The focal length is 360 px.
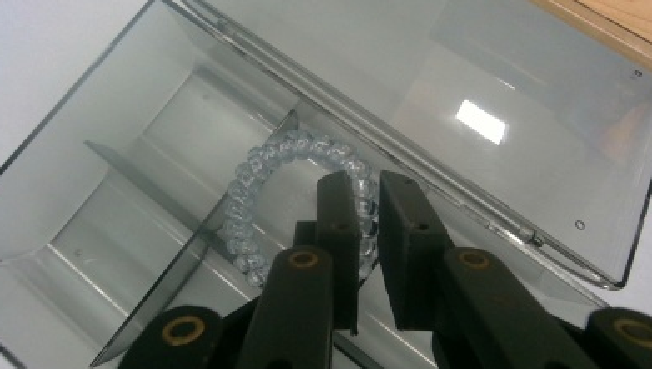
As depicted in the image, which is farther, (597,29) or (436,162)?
(597,29)

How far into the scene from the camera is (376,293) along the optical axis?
0.14 metres

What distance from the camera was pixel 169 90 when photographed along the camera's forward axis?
0.17 meters

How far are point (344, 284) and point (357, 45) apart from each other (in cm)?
12.5

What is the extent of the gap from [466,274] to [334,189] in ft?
0.12

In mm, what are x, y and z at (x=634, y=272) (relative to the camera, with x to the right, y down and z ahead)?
(126, 36, 145)

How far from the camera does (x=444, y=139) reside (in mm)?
157

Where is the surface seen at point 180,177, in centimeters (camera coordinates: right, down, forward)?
(-6.4, -0.3, 16.1)

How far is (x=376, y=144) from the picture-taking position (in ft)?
0.38

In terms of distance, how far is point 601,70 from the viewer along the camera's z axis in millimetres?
161

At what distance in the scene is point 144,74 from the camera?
0.491 feet

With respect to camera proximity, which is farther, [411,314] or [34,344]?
[34,344]

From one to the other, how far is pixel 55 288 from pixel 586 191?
0.23 m

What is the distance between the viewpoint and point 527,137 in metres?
0.16

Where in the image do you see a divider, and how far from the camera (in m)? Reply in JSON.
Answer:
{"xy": [145, 181], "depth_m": 0.161}

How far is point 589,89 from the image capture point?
0.523ft

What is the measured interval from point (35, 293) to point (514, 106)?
0.23m

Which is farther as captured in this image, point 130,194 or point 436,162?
point 130,194

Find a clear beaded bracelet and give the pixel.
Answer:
[250, 187]
